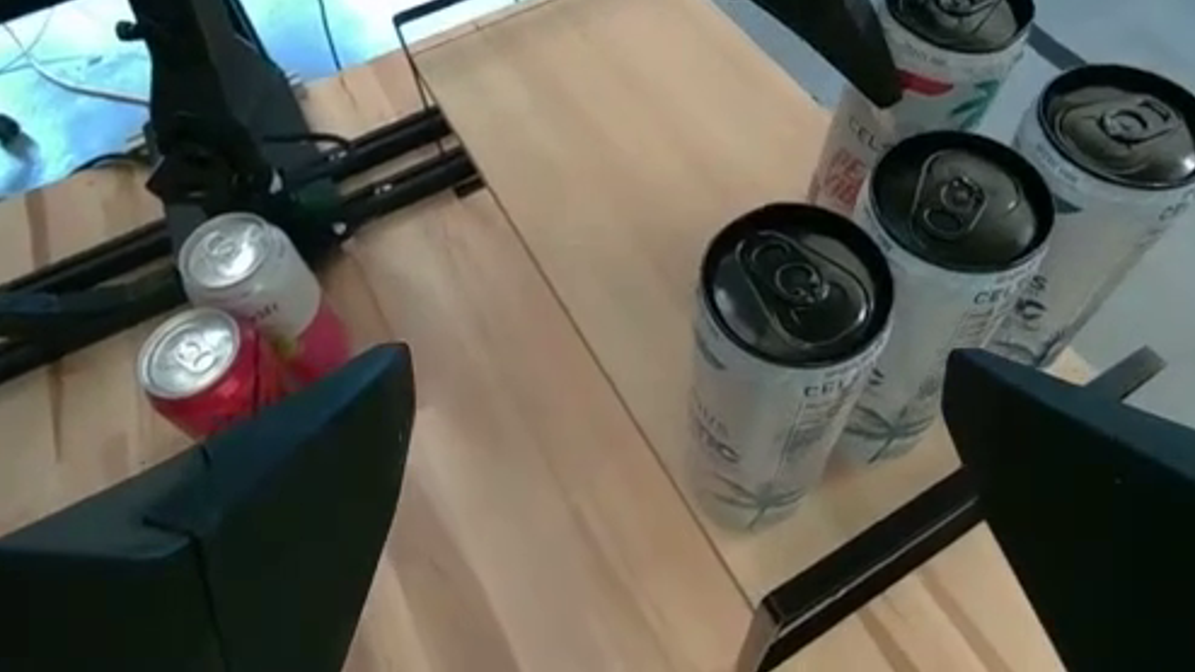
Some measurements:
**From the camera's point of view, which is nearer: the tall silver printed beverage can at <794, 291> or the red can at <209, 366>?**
tall silver printed beverage can

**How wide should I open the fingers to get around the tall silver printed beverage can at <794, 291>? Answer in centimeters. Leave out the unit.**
4.7

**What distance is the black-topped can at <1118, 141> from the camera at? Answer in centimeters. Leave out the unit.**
24.6

